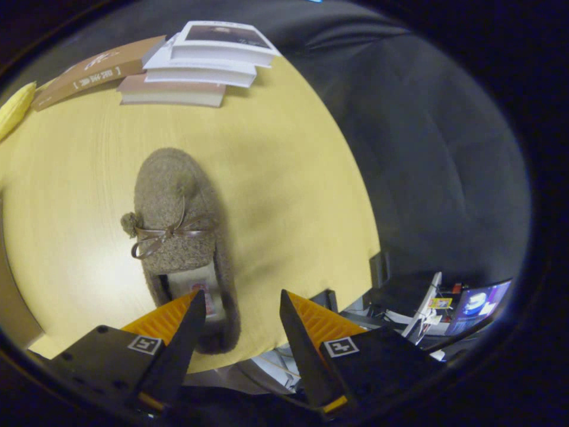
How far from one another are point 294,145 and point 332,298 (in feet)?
0.981

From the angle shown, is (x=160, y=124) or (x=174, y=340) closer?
(x=174, y=340)

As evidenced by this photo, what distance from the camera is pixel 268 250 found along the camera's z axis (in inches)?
9.83

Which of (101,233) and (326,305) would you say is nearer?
(101,233)

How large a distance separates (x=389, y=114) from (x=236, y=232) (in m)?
0.830

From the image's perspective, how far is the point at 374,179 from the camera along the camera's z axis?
2.835ft

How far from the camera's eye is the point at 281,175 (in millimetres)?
290

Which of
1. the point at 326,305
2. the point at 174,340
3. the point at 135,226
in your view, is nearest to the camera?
the point at 174,340

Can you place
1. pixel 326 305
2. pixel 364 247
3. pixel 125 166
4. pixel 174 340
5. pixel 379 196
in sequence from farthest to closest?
pixel 379 196 → pixel 364 247 → pixel 326 305 → pixel 125 166 → pixel 174 340

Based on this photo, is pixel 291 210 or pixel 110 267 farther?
pixel 291 210

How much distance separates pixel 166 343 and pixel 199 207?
0.126 metres

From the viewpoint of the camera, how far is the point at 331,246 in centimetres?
31.0

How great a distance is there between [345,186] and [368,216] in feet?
0.308

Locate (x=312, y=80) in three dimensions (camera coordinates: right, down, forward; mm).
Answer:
(168, -719, 708)

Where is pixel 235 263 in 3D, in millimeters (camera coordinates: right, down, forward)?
(-59, 69, 222)

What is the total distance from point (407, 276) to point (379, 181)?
0.602 m

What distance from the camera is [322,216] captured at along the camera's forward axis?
314mm

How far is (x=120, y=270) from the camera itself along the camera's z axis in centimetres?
14.8

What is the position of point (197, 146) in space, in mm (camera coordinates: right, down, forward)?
(-114, -107, 232)

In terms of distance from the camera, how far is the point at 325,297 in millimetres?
276

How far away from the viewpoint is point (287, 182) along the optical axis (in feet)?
0.962

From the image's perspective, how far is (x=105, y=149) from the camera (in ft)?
0.525

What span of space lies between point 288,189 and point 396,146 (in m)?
0.694
